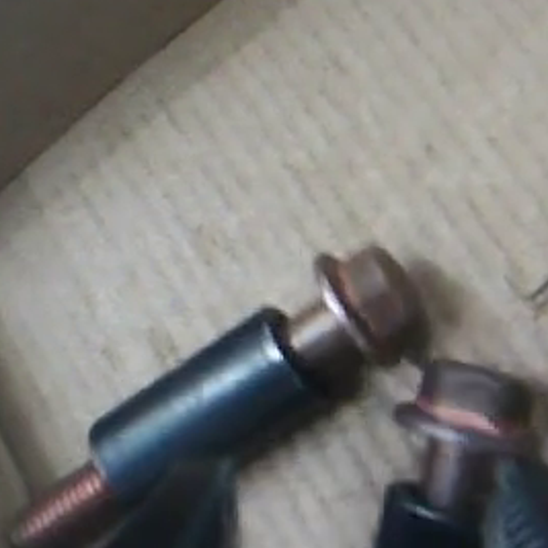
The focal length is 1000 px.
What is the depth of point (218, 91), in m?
0.18
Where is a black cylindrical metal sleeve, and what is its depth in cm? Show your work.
Pixel: (237, 395)
Opposite edges: (109, 481), (291, 358)
Apparent size = √((291 − 109)² + (481 − 358)²) = 220 px
Physical size ≈ 3.4 cm
Depth = focal length × physical size / apparent size = 1000 × 3.4 / 220 = 15.5 cm
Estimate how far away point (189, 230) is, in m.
0.17
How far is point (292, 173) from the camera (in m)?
0.17
